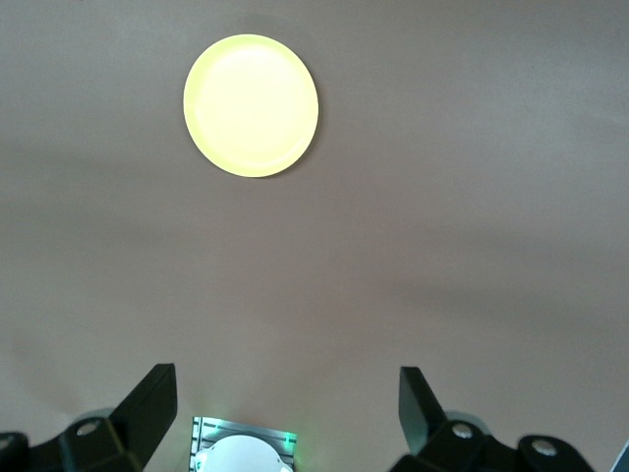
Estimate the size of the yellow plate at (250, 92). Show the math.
Real size: about 18.6 cm
Opposite edges: (251, 34), (251, 176)
Size in pixels = 176 - 34 = 142 px
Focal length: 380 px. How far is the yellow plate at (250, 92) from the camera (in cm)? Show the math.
Depth = focal length * real size / size in pixels = 380 * 18.6 / 142 = 49.8 cm
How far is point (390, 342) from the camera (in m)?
0.634
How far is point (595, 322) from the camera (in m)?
0.602
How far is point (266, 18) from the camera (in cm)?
49.6
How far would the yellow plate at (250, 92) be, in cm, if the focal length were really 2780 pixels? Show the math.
Depth = focal length * real size / size in pixels = 2780 * 18.6 / 142 = 364.1 cm
